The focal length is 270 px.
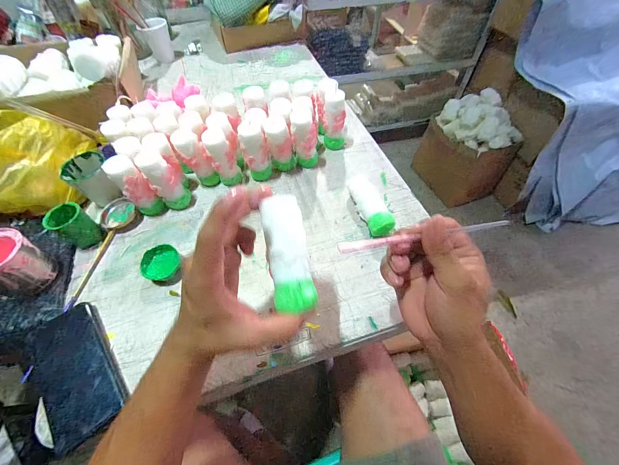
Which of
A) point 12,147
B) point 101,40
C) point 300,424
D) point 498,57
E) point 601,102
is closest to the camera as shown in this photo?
point 12,147

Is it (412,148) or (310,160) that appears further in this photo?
(412,148)

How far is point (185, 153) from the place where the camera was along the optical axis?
17.81 inches

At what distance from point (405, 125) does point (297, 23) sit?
42.50 inches

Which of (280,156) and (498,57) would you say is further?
(498,57)

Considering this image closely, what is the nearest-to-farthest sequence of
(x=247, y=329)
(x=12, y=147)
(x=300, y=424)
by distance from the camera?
(x=247, y=329) → (x=12, y=147) → (x=300, y=424)

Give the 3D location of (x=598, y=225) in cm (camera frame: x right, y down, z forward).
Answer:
(149.7, -3.6, 141.7)

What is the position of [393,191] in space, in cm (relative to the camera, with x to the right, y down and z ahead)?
(15.4, -7.5, 50.2)

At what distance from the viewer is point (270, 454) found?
850 mm

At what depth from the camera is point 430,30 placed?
1.47 m

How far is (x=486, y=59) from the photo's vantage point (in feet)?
4.76

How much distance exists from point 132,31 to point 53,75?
1.105 ft

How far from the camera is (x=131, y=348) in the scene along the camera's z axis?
1.196 ft

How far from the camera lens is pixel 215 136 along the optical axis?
0.45 metres

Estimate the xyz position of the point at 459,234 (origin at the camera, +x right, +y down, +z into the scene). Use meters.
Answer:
(0.142, 0.002, 0.259)

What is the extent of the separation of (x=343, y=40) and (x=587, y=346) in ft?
5.34

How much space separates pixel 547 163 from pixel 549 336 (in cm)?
73.2

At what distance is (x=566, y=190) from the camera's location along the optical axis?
1.25 metres

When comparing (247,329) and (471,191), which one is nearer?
(247,329)

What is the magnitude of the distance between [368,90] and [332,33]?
52.7cm

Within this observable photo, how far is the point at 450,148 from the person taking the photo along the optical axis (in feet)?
4.19

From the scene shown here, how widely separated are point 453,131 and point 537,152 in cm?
36.8

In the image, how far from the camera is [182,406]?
10.37 inches
